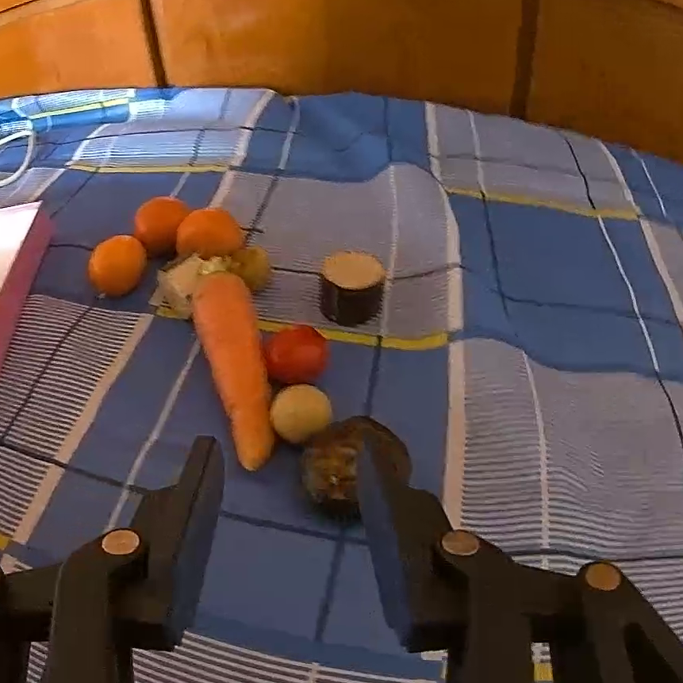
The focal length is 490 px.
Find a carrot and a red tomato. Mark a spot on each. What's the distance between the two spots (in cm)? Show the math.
Carrot: at (226, 322), depth ≈ 23.0 cm
Red tomato: at (297, 354), depth ≈ 22.5 cm
Difference across the image ≈ 3.6 cm
Depth difference = 23.0 − 22.5 = 0.5 cm
Distance = √(difference across the image² + depth difference²) = √(3.6² + 0.5²) = 3.6 cm
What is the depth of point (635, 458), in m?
0.184
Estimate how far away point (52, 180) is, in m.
0.400
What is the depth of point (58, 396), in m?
0.235
